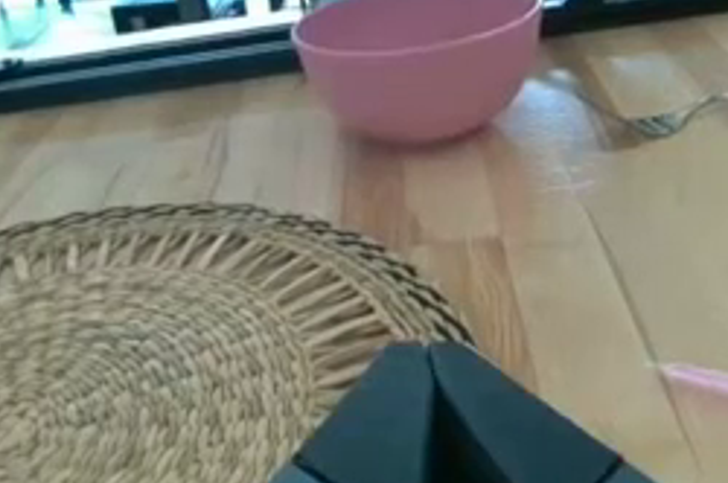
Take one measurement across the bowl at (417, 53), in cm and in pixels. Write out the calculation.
Physical size ≈ 13.1 cm
Edge pixels: (311, 75), (536, 47)
Size in the image = √((536 - 311)² + (75 - 47)²) = 227 px
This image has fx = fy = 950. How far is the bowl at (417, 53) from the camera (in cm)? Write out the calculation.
Distance from the camera = focal length · physical size / size in the image = 950 · 13.1 / 227 = 54.8 cm
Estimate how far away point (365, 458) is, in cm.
7.5
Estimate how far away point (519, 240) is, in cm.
46.0
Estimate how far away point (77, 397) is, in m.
0.39
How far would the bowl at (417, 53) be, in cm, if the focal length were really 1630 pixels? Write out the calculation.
Distance from the camera = focal length · physical size / size in the image = 1630 · 13.1 / 227 = 94.1 cm
